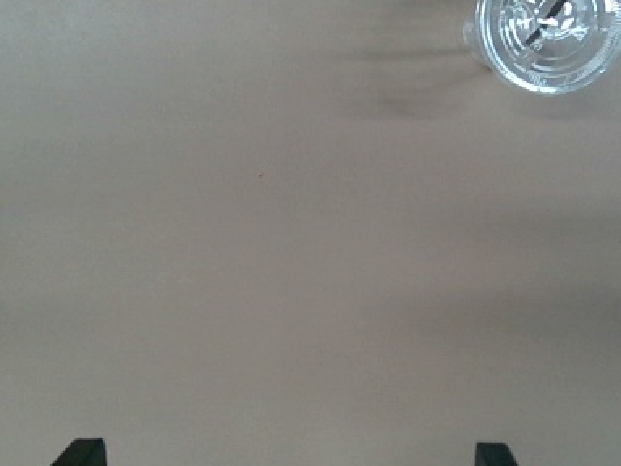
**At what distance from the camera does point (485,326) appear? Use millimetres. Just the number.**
605

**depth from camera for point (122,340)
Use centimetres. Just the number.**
61.5

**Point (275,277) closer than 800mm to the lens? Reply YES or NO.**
YES

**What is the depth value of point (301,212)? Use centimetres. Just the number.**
57.9

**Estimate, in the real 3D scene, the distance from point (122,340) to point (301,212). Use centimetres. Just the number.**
21.7

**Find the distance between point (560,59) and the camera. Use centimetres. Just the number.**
40.8

